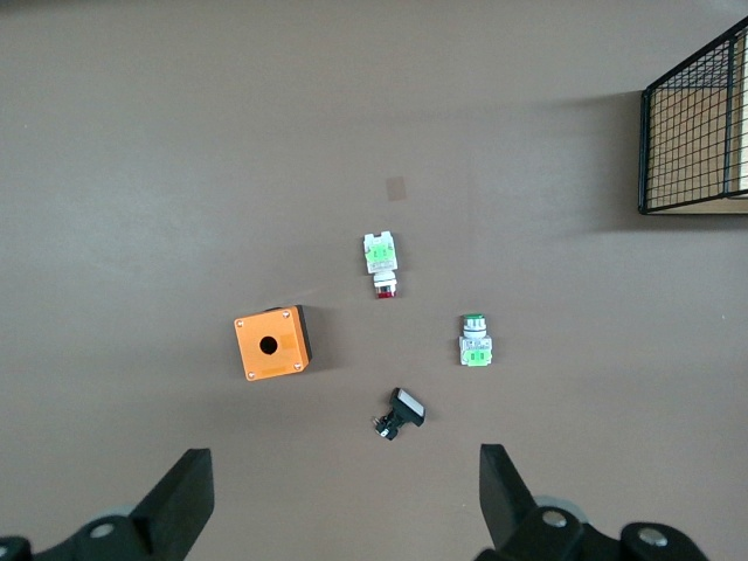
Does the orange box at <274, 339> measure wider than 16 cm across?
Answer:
no
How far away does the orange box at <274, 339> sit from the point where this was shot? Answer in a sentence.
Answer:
It's roughly 54.5 cm from the lens.
